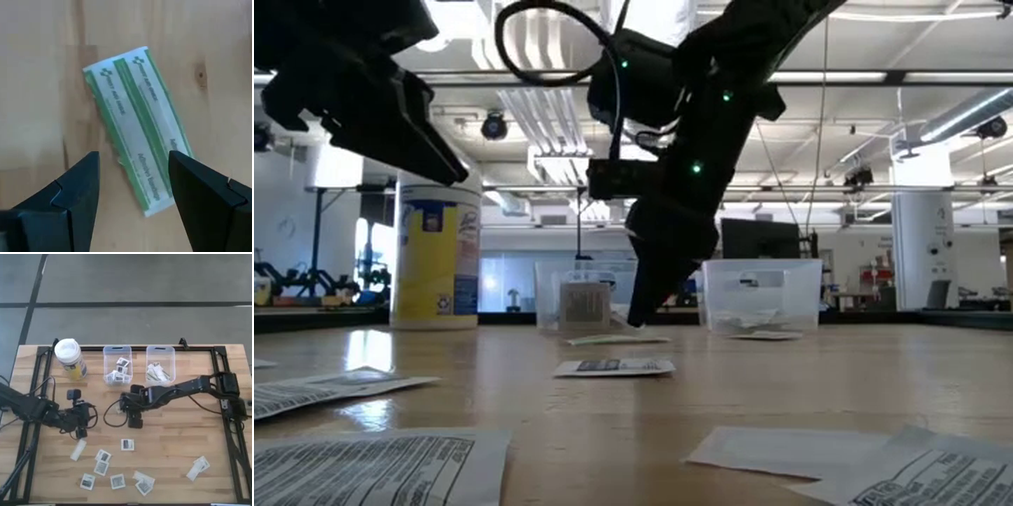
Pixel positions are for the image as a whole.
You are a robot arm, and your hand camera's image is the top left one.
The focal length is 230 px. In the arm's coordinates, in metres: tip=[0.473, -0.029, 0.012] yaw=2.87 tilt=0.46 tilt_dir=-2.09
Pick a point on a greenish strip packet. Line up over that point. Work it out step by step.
Greenish strip packet: pixel (136, 126)
Going straight down, the gripper lands at: (132, 160)
Offset right in the image ≈ 0.002 m
Offset up in the image ≈ 0.019 m
Image right, in the arm's axes = (cos(yaw), sin(yaw)) = (cos(2.87), sin(2.87)) = (-0.963, 0.268)
Image up, in the arm's axes = (-sin(yaw), cos(yaw)) = (-0.268, -0.963)
Move = offset right × image right + offset up × image up = 0.002 × (-0.963, 0.268) + 0.019 × (-0.268, -0.963) = (-0.007, -0.018) m
Goal = tip + move = (0.473, -0.029) + (-0.007, -0.018) = (0.466, -0.047) m
Distance to move = √((-0.007)² + (-0.018)²) = 0.019 m
Lined up already (within 0.02 m)? 0.019 < 0.02, so yes
